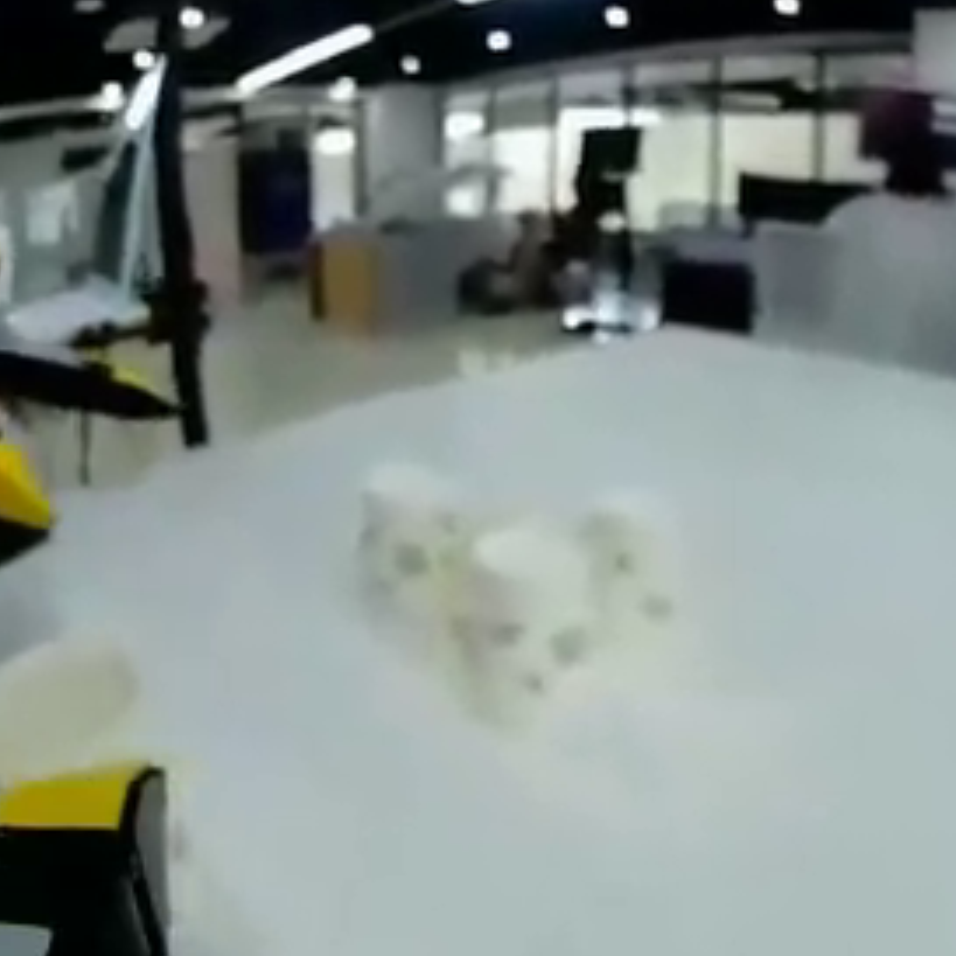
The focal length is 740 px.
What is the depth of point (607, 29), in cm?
529.4
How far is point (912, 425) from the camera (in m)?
0.78
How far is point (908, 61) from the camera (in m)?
4.47
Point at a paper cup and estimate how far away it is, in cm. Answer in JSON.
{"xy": [527, 576], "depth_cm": 30.8}
